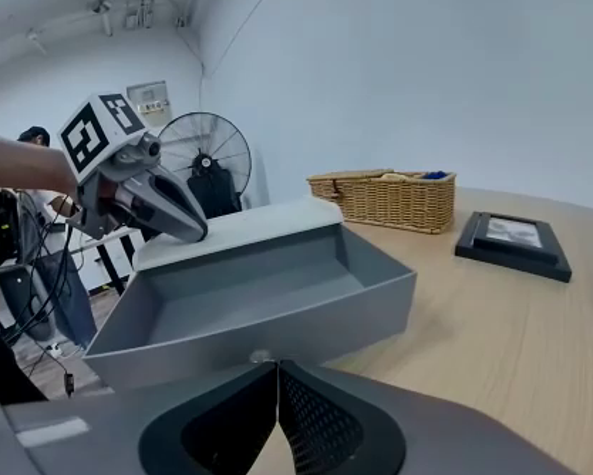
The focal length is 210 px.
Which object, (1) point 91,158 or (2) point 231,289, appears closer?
(1) point 91,158

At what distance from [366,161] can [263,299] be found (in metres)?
0.962

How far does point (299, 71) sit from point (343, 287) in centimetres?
135.8

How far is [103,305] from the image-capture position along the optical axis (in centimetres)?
167.5

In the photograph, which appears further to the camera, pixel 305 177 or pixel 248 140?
pixel 248 140

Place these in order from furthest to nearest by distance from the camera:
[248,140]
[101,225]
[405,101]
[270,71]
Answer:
1. [248,140]
2. [270,71]
3. [405,101]
4. [101,225]

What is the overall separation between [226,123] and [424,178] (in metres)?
1.612

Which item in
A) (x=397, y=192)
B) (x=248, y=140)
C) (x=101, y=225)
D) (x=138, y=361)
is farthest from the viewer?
(x=248, y=140)

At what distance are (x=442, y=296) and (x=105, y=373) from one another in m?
0.291

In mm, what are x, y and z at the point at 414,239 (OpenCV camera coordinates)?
(190, 1, 325)

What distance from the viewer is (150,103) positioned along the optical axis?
1957mm

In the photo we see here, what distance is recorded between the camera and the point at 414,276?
0.137m

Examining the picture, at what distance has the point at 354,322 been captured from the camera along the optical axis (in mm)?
135

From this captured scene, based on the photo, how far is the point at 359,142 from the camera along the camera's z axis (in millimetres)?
988

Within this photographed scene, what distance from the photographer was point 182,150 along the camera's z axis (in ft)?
5.187

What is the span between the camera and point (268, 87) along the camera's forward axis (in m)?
1.377

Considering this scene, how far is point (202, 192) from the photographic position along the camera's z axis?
71.81 inches

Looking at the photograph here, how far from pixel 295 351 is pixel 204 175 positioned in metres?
1.898

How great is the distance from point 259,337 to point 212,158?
1861mm

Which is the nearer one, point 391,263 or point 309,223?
point 391,263

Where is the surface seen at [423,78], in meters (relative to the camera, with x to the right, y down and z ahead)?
(0.466, -0.587, 0.644)

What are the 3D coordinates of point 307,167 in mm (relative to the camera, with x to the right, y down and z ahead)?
(74, -449, 1347)

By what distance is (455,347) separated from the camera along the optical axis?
12.8 centimetres
